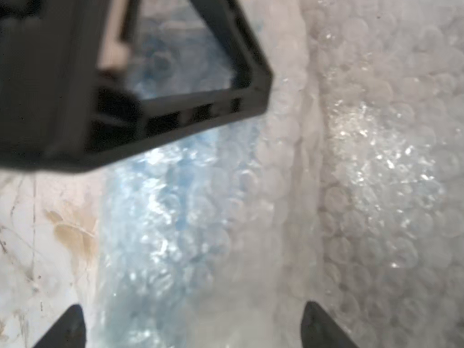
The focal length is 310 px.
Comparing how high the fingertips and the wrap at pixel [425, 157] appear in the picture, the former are lower.
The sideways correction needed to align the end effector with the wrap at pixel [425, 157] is 0.088 metres right.
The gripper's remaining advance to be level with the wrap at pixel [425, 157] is 0.042 metres.
